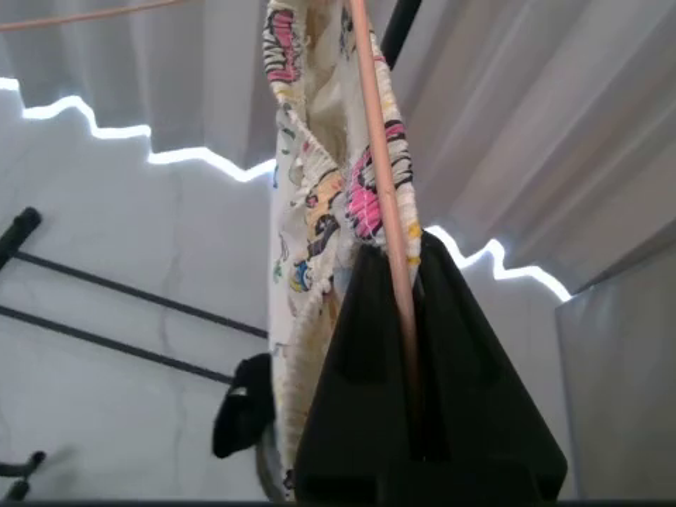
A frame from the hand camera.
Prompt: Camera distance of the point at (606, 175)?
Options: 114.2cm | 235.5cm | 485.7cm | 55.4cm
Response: 114.2cm

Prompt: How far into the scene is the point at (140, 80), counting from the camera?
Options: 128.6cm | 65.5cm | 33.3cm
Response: 128.6cm

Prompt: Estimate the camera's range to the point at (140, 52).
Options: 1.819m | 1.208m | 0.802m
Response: 1.208m

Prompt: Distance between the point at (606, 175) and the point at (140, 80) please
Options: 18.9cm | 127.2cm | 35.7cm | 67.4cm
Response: 127.2cm

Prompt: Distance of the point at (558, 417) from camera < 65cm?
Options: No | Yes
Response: No

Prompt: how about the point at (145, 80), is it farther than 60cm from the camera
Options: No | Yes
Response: Yes

